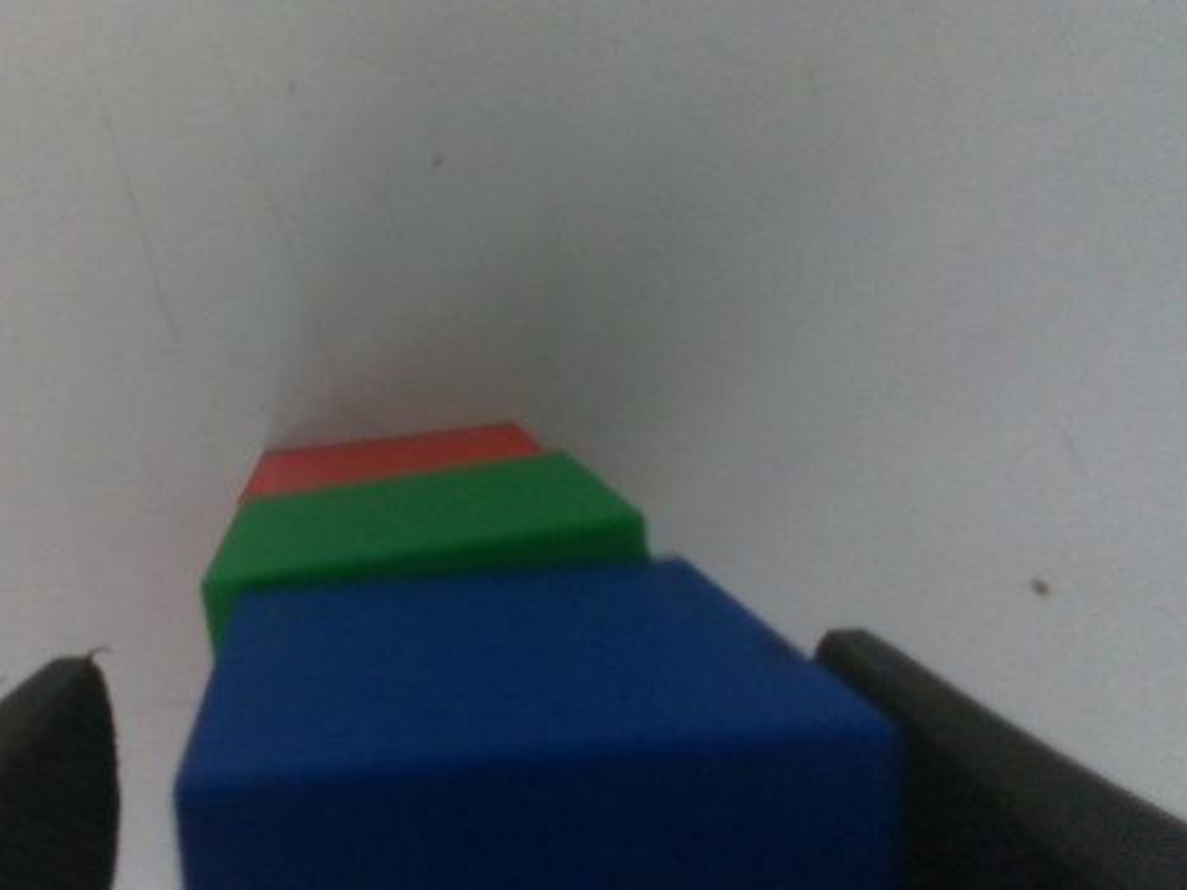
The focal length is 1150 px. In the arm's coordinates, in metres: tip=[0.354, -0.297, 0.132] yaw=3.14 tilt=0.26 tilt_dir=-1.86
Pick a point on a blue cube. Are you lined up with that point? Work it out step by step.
Blue cube: pixel (547, 728)
Going straight down, the gripper lands at: (475, 714)
Gap right in the picture ~ 0.004 m
Gap up in the picture ~ 0.007 m
Picture right, in the arm's axes = (cos(yaw), sin(yaw)) = (cos(3.14), sin(3.14)) = (-1.000, 0.002)
Picture up, in the arm's axes = (-sin(yaw), cos(yaw)) = (-0.002, -1.000)
Move = gap right * picture right + gap up * picture up = 0.004 * (-1.000, 0.002) + 0.007 * (-0.002, -1.000) = (-0.004, -0.007) m
Target = tip + move = (0.354, -0.297) + (-0.004, -0.007) = (0.350, -0.304) m
Distance to move = sqrt((-0.004)**2 + (-0.007)**2) = 0.008 m
Lined up (within 0.02 m)? 0.008 < 0.02, so yes
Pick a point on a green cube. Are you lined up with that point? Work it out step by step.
Green cube: pixel (514, 512)
Going straight down, the gripper lands at: (475, 714)
Gap right in the picture ~ 0.010 m
Gap up in the picture ~ 0.013 m
Picture right, in the arm's axes = (cos(yaw), sin(yaw)) = (cos(3.14), sin(3.14)) = (-1.000, 0.002)
Picture up, in the arm's axes = (-sin(yaw), cos(yaw)) = (-0.002, -1.000)
Move = gap right * picture right + gap up * picture up = 0.010 * (-1.000, 0.002) + 0.013 * (-0.002, -1.000) = (-0.010, -0.013) m
Target = tip + move = (0.354, -0.297) + (-0.010, -0.013) = (0.344, -0.310) m
Distance to move = sqrt((-0.010)**2 + (-0.013)**2) = 0.016 m
Lined up (within 0.02 m)? 0.016 < 0.02, so yes
